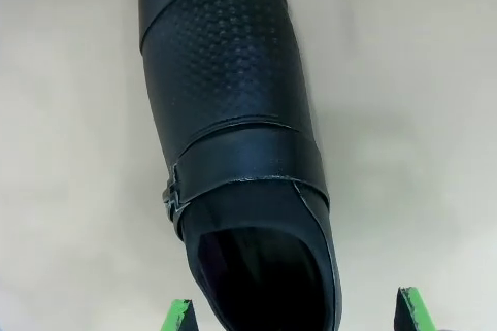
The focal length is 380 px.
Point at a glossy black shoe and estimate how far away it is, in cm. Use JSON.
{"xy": [246, 195], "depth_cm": 14.5}
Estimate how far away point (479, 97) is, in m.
0.195
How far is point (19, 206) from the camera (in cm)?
27.0
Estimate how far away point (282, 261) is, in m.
0.160
